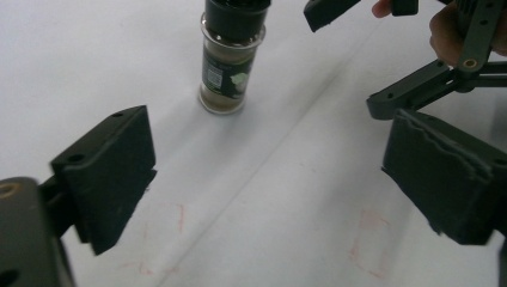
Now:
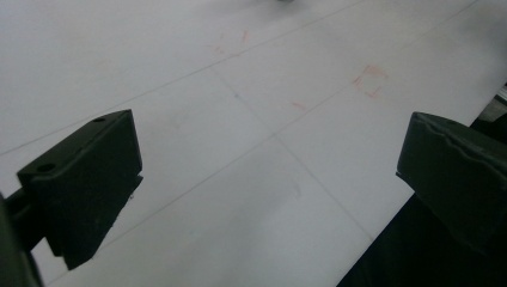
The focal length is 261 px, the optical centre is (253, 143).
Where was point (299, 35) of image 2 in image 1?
[263, 181]
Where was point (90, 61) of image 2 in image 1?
out of view
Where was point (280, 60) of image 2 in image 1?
[244, 250]
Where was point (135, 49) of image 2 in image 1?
out of view
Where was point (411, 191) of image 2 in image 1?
out of view
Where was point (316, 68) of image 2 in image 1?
[297, 246]
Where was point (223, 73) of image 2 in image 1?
out of view
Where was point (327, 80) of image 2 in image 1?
[316, 266]
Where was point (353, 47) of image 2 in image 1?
[337, 177]
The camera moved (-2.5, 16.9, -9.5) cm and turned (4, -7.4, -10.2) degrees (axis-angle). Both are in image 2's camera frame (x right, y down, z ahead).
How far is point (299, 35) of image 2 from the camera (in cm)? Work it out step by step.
In image 1: (263, 181)
Lens distortion: small
Without the rotation = (263, 181) rotated by (-4, 7.4, 10.2) degrees = (289, 205)
Parallax in y = 205 - 35 = 170 px
Pixels from centre = 205 - 143 = 62 px
Depth = (focal length * move down - pixels from centre * move ahead) / parallax = (261 * 16.9 - 62 * (-9.5)) / 170 = (4410.9 - (-589)) / 170 = 4999.9 / 170 = 29.4 cm
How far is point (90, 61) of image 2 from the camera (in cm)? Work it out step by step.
In image 1: out of view, so can't triangulate
Depth by eye ~ 22.3 cm
